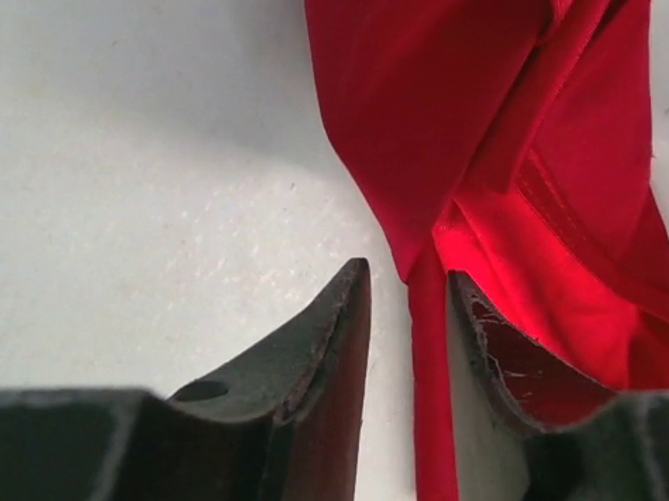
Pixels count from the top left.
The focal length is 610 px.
what sideways move puts the gripper in line with the red cloth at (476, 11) in centimetres?
right by 1.5
how far ahead of the gripper tips is the red cloth along its axis
(in centimetres) Just the number.
3.1
